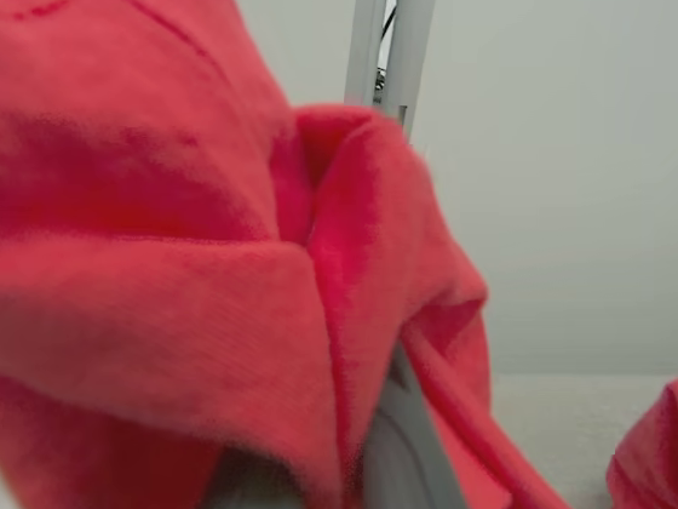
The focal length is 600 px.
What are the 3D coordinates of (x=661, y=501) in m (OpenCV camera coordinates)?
(0.137, 0.105, 0.247)

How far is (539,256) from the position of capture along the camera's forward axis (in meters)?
0.721

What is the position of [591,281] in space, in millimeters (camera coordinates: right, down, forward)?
(321, 35, 752)

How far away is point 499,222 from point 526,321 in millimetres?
152

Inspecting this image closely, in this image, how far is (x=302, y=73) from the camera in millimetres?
579

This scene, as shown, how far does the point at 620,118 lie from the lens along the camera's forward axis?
0.663 metres

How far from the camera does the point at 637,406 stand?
406 millimetres

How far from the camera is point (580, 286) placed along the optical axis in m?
0.752

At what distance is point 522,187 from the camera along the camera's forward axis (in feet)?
2.221

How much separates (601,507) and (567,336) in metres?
0.504

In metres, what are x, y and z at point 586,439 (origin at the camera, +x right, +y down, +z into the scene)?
(0.154, 0.115, 0.364)

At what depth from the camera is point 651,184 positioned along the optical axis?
2.321 ft

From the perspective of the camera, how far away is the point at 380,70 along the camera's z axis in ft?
1.975

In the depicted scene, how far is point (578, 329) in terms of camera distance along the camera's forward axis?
0.782 m
